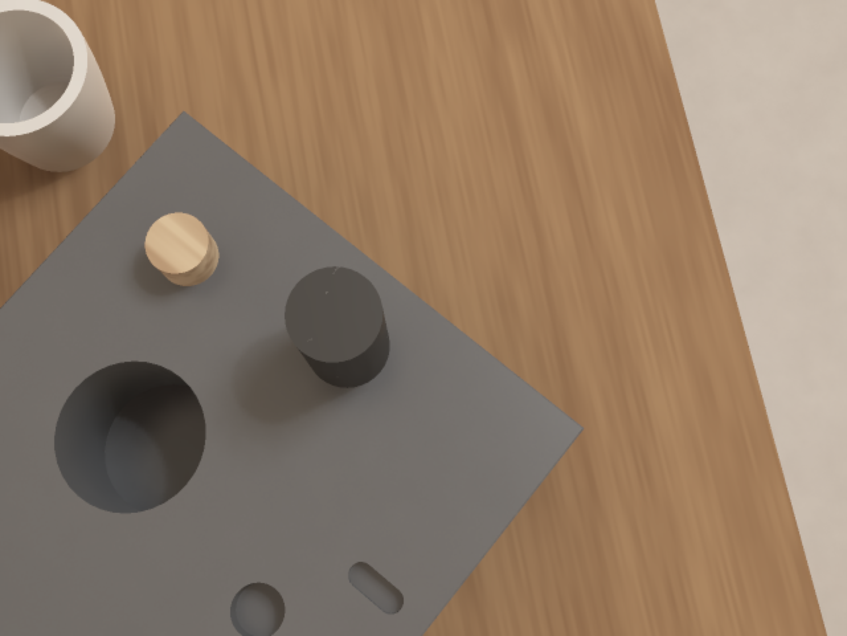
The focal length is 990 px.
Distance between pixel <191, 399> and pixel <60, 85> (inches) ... 5
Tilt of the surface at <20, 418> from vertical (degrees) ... 90
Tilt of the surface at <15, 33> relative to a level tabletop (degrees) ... 85
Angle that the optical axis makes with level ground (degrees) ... 77
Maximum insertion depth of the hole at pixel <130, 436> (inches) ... 2
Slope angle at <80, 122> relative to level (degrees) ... 85
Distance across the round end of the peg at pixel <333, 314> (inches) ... 1
